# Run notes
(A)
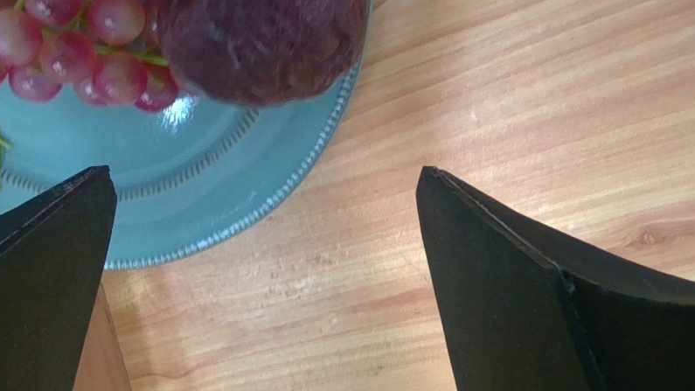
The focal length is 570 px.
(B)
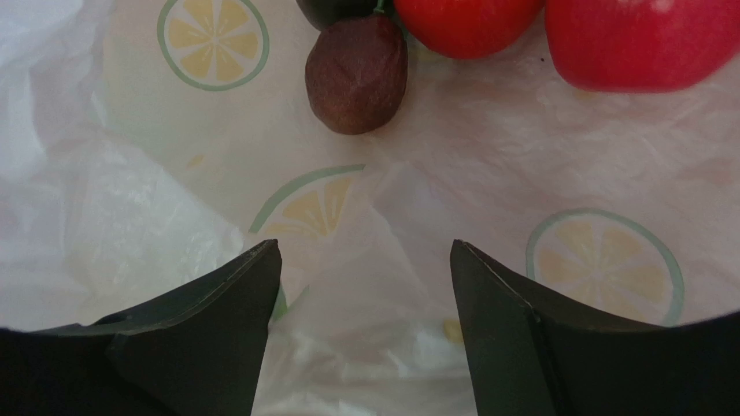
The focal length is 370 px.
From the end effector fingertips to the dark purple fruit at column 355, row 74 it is 8.8 cm.
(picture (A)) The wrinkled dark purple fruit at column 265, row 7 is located 4.5 cm from the end effector's fingertips.
